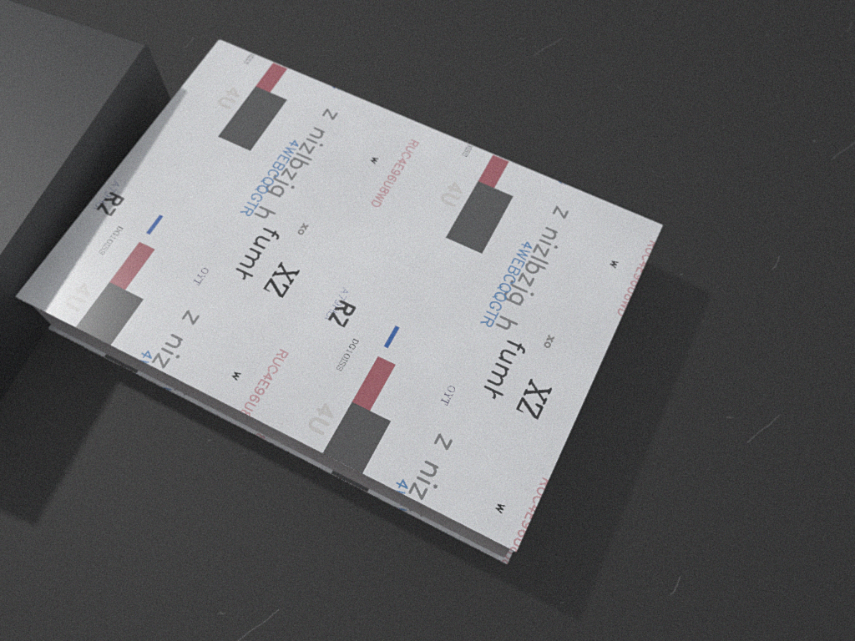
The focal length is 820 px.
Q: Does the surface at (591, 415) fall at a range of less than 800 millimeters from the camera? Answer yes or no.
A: Yes
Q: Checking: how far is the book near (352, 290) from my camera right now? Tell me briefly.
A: Estimated at 325 millimeters.
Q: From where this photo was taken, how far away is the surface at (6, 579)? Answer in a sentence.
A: Its depth is about 310 millimeters.
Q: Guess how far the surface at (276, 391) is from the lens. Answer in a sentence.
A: It's roughly 307 millimeters from the lens.
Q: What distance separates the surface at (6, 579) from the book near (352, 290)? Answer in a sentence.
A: They're about 170 millimeters apart.
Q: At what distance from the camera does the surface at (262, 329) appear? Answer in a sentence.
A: It's 317 millimeters away.
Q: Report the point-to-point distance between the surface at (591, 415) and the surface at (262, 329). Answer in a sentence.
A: It comes to 138 millimeters.
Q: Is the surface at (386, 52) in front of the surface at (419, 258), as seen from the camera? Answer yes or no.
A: No
